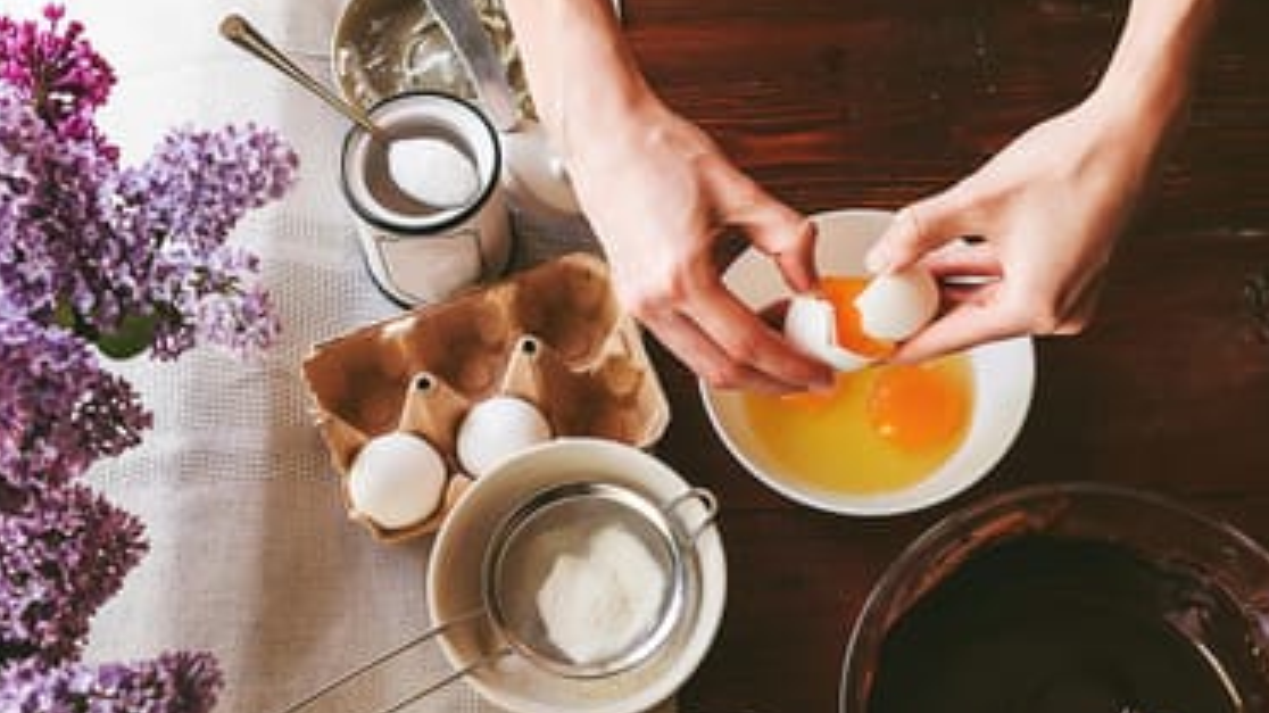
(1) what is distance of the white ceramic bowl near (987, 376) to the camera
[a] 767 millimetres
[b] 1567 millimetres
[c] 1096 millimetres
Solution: c
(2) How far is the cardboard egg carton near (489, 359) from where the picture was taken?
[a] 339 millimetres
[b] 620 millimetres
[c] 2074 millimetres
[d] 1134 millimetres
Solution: d
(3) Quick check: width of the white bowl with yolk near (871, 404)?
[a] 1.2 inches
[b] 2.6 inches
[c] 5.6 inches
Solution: c
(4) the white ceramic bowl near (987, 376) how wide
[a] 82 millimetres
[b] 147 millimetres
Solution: b
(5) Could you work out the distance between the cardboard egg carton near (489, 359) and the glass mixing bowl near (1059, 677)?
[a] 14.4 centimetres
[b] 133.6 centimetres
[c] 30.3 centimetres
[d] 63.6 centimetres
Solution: c
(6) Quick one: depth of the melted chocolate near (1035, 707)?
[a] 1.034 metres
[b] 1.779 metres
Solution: a
